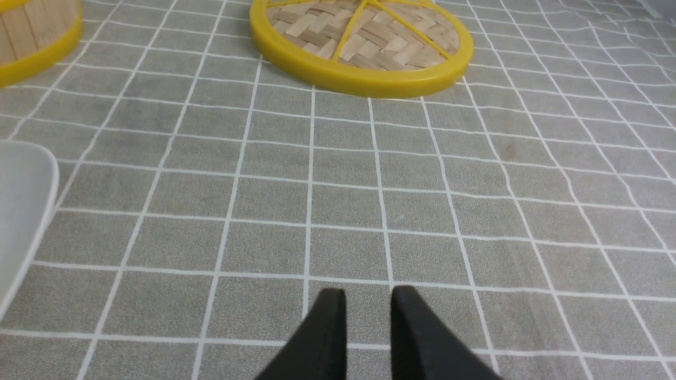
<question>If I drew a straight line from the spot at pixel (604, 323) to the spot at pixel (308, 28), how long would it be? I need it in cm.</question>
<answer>approximately 33.3 centimetres</answer>
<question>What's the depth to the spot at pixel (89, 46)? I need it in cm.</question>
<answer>approximately 41.1 centimetres</answer>
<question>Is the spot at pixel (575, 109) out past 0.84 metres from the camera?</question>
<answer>nope</answer>
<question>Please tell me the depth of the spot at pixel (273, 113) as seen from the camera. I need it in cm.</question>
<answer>approximately 37.3 centimetres</answer>
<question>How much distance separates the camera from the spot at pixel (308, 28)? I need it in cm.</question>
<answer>approximately 43.7 centimetres</answer>
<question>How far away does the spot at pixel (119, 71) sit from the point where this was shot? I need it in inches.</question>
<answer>approximately 15.3 inches</answer>
